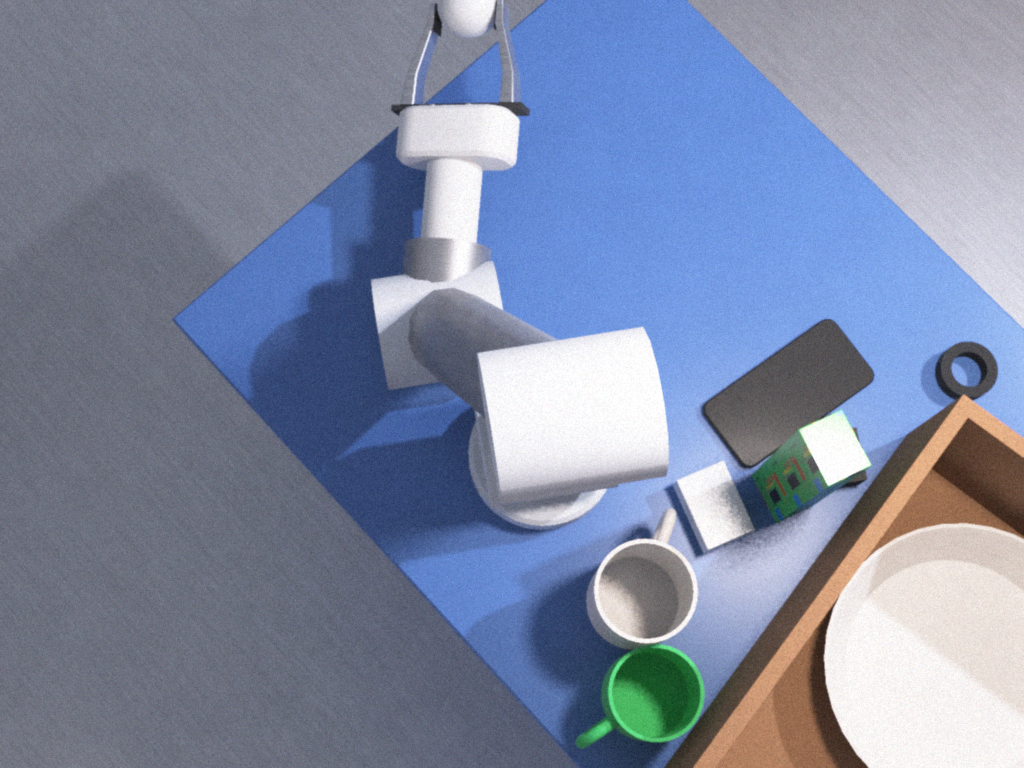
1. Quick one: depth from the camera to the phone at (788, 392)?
About 1.38 m
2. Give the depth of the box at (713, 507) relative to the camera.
About 1.33 m
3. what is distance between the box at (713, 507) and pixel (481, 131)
About 0.38 m
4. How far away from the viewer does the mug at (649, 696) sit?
About 1.32 m
